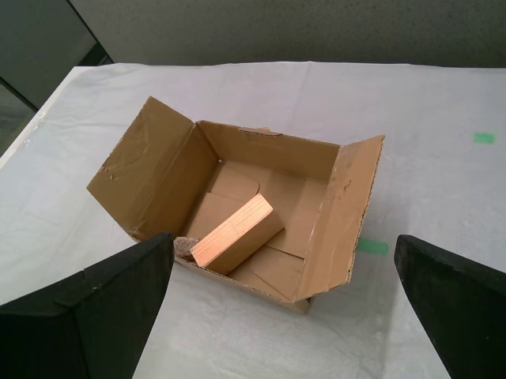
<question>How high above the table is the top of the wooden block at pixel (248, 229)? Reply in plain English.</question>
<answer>It reaches 7.2 cm.</answer>
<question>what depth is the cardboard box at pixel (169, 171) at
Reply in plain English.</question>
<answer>That's 44.3 cm.</answer>
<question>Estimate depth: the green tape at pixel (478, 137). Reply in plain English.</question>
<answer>46.4 cm or so.</answer>
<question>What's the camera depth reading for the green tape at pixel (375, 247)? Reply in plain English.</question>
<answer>41.7 cm from the camera.</answer>
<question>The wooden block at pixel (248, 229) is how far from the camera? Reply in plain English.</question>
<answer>Roughly 40.0 cm from the viewpoint.</answer>
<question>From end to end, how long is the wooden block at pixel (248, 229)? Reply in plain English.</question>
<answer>It's about 11.7 cm long.</answer>
